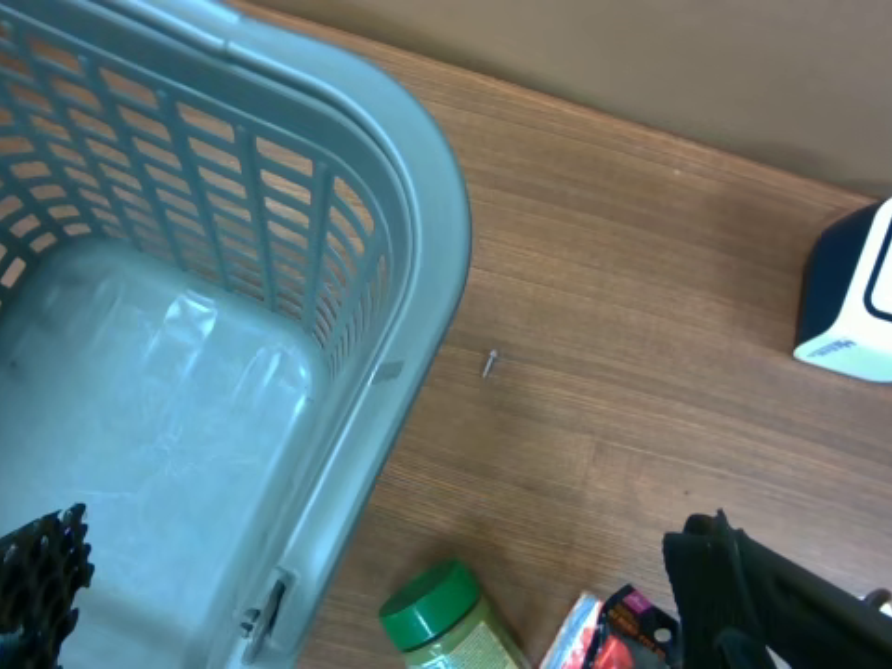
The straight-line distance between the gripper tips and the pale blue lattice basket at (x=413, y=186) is 126 millimetres.
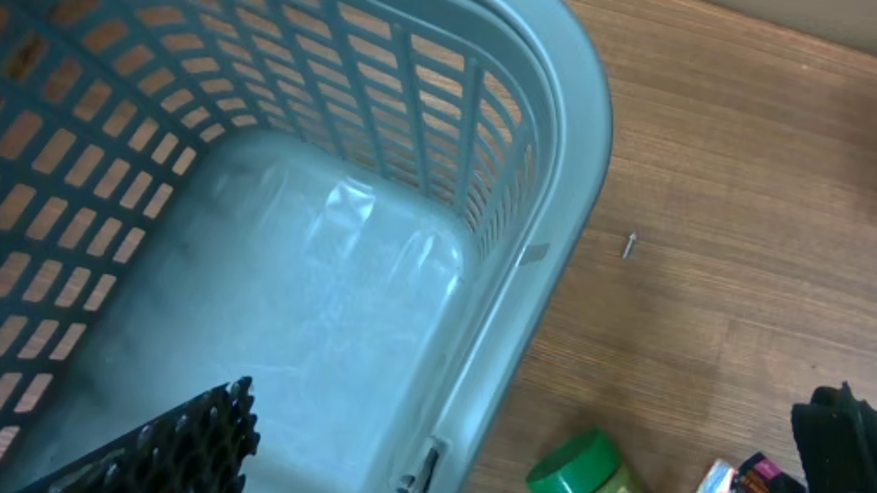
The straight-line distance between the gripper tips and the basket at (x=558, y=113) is 118 millimetres.
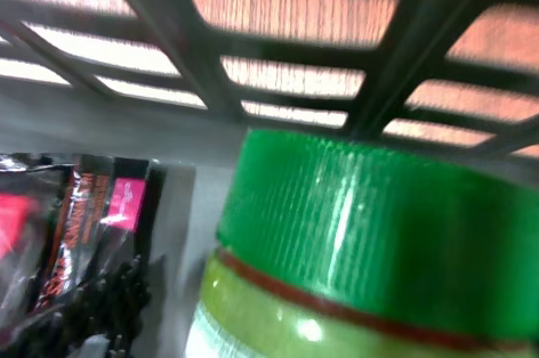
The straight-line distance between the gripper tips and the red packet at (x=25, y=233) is 81 millimetres.
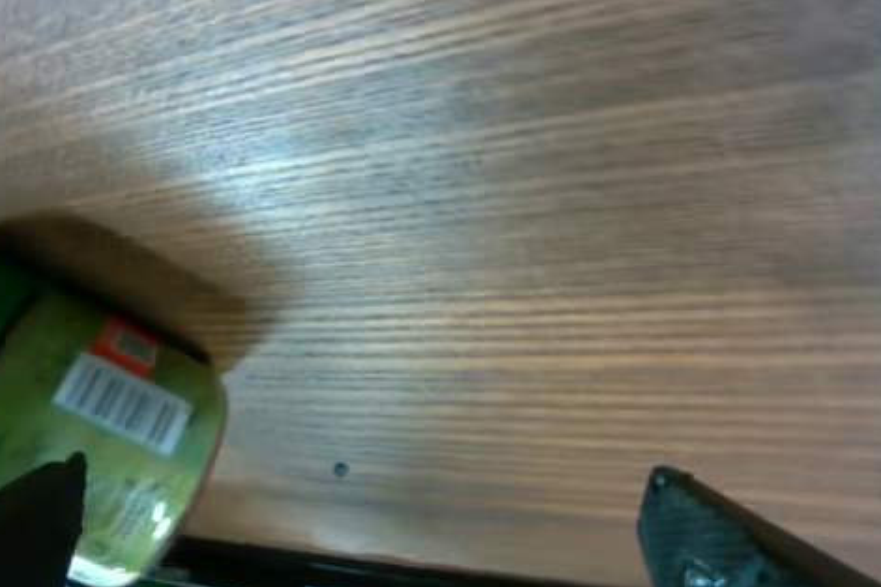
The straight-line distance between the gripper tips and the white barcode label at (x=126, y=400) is 86 millimetres.
